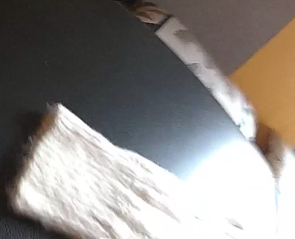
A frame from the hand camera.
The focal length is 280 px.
In camera coordinates, the point at (x=117, y=54) has a depth of 29.5 cm.
Comparing the point at (x=91, y=100) with the point at (x=176, y=103), the nearer to the camera is the point at (x=91, y=100).
The point at (x=219, y=27) lies at a distance from the point at (x=117, y=54) of about 65.0 cm.
Relative to the camera, the point at (x=1, y=159) sits at a depth of 15.1 cm.
In this photo, of the point at (x=128, y=135) and the point at (x=219, y=27), the more distant one is the point at (x=219, y=27).
The distance from the point at (x=128, y=135) to the point at (x=1, y=159) is 11.1 cm.
The camera sees the point at (x=261, y=27) at a depth of 82.3 cm.
